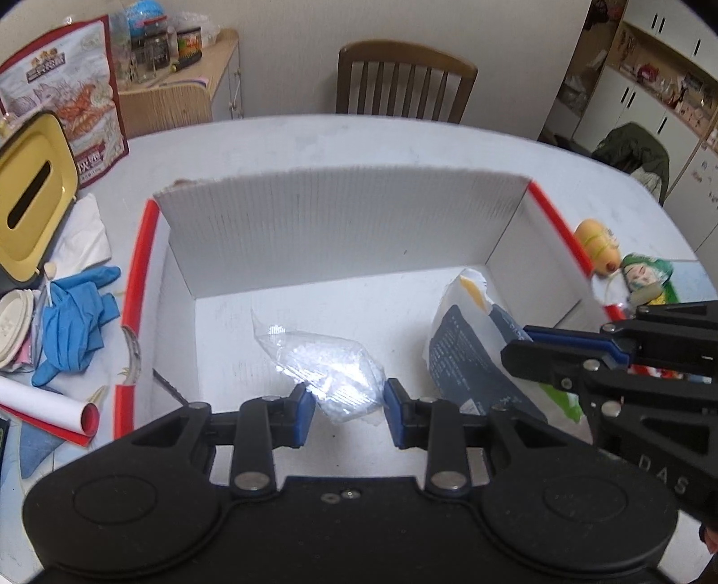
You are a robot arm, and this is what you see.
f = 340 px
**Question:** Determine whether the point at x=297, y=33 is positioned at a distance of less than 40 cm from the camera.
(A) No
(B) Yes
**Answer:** (A)

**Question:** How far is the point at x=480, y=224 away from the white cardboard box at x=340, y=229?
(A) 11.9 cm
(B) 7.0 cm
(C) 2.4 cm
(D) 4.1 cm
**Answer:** (A)

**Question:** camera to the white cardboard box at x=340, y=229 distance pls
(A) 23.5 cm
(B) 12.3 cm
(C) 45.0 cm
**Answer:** (A)

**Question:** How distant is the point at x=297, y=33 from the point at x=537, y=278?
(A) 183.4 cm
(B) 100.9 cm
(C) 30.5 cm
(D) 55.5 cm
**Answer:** (B)

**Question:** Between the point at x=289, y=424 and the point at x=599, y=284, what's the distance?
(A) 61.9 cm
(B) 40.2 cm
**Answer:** (B)

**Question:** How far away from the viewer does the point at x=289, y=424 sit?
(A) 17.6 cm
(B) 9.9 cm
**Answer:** (B)

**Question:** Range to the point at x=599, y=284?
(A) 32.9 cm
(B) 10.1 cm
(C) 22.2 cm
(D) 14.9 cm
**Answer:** (A)

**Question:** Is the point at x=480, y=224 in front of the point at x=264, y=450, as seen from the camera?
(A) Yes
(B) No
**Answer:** (B)

